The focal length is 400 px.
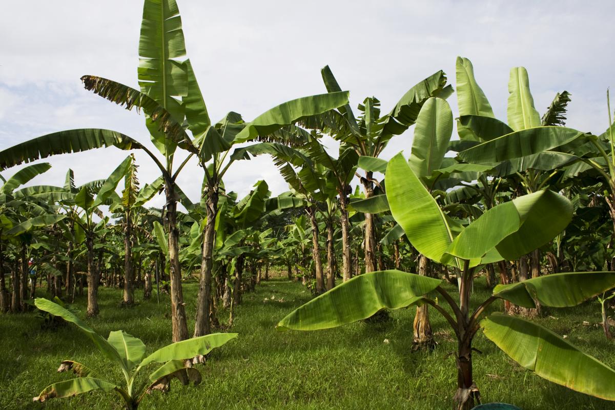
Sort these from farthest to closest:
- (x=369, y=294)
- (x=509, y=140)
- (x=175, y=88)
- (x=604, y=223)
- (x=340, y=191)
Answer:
(x=604, y=223) > (x=340, y=191) > (x=175, y=88) > (x=509, y=140) > (x=369, y=294)

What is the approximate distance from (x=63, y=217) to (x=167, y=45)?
5904 mm

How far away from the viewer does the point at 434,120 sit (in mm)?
5793

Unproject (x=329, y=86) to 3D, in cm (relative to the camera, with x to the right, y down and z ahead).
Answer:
(48, -261, 887)

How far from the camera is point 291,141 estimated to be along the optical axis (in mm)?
8070

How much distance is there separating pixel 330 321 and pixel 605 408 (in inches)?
147

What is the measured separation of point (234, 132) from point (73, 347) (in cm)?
560

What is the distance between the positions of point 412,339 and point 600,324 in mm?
5093

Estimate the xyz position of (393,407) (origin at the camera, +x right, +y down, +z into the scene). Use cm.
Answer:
(105, 247, 488)

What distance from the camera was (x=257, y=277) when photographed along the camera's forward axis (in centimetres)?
2720

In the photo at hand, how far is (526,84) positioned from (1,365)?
1109 cm

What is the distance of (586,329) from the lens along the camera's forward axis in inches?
346

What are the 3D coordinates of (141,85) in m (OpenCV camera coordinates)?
(-2.73, -1.96, 6.58)

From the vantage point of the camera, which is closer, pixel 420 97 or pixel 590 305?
pixel 420 97

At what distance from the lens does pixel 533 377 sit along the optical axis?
5.85m

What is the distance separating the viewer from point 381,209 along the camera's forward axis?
6.58 m

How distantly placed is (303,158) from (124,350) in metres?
4.34

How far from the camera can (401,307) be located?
12.2 ft

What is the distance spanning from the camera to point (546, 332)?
3.55m

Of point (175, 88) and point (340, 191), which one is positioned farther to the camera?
point (340, 191)

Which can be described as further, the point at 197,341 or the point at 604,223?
the point at 604,223

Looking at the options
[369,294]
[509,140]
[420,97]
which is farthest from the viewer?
[420,97]

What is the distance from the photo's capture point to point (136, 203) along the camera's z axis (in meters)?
10.8
